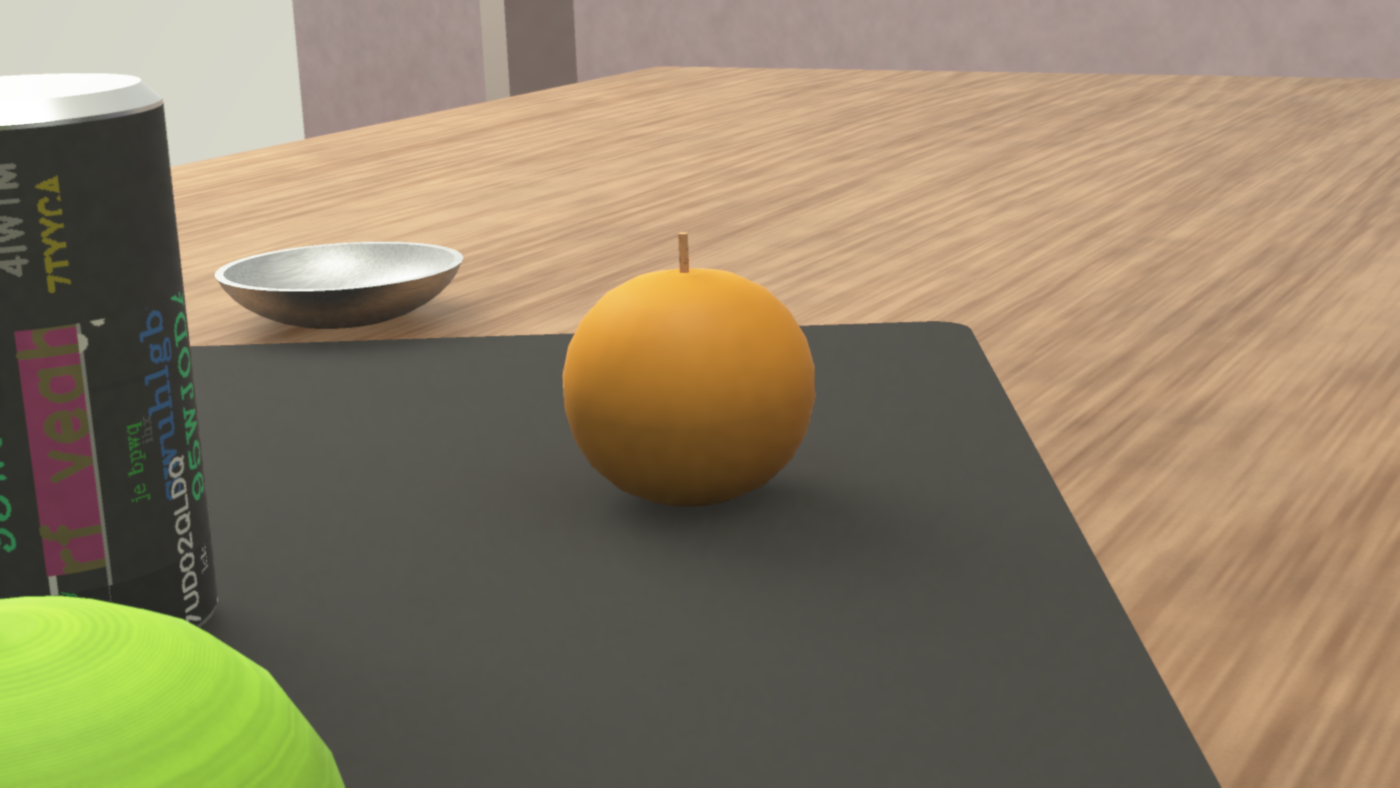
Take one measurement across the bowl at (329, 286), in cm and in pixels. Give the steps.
True size: about 8.2 cm
Endpoints: (228, 294), (453, 277)
Size in pixels = sqrt((453 - 228)^2 + (294 - 277)^2) = 226 px
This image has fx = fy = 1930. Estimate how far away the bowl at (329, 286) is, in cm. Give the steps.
Distance from the camera = focal length * true size / size in pixels = 1930 * 8.2 / 226 = 70.0 cm
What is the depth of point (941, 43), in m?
4.148
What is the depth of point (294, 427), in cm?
59.3
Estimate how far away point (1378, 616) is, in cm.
41.6
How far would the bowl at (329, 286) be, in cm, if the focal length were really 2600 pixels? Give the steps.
Distance from the camera = focal length * true size / size in pixels = 2600 * 8.2 / 226 = 94.3 cm
